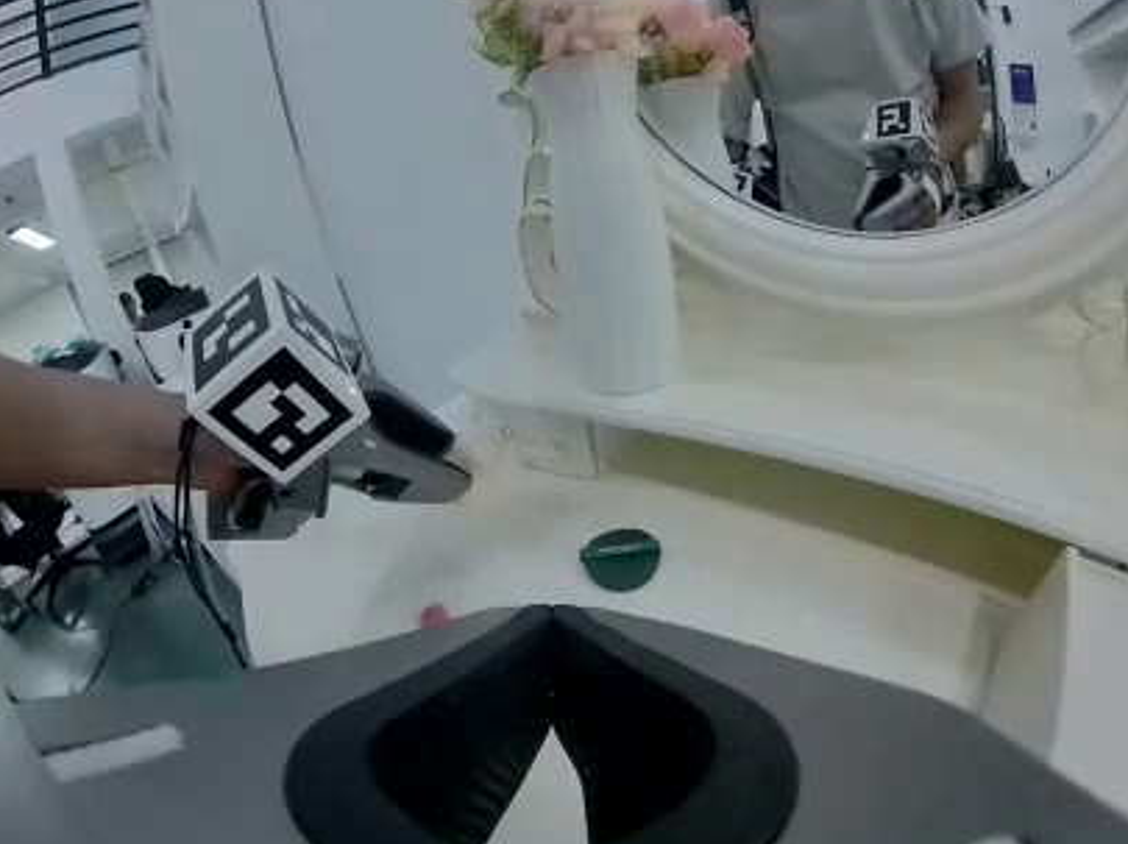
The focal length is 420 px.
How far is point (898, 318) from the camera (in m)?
0.24
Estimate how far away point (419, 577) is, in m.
0.32
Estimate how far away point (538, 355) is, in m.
0.44
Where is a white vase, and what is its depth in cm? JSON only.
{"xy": [619, 302], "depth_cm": 30.8}
